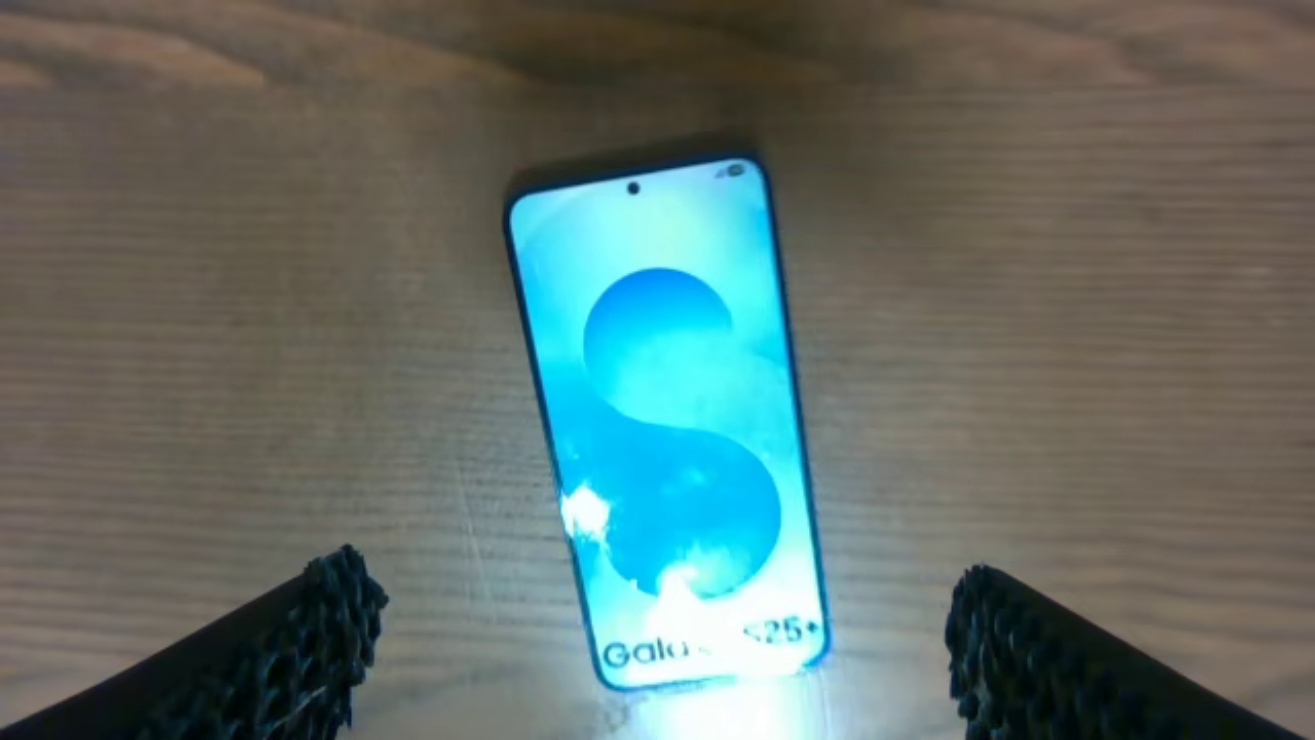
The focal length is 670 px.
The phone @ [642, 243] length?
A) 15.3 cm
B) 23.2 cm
A
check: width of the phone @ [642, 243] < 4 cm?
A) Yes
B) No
B
